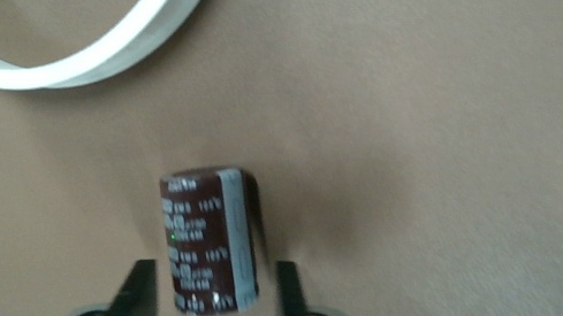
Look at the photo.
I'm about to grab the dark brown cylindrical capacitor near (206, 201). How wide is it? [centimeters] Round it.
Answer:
~3 cm.
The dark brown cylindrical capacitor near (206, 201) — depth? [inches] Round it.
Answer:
~6 in.
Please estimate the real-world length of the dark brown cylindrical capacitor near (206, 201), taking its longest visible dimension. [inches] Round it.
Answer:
~2 in.
